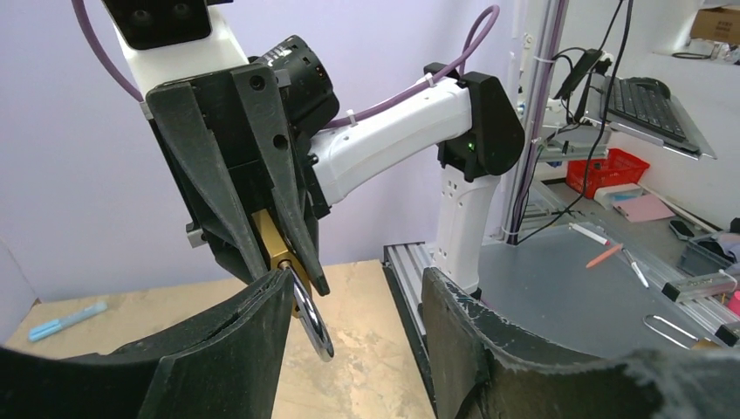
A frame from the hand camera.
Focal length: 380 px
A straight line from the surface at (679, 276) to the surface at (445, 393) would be 93.0 centimeters long.
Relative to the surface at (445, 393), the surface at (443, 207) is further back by 40.1 centimeters.
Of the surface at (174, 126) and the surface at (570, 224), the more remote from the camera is the surface at (570, 224).
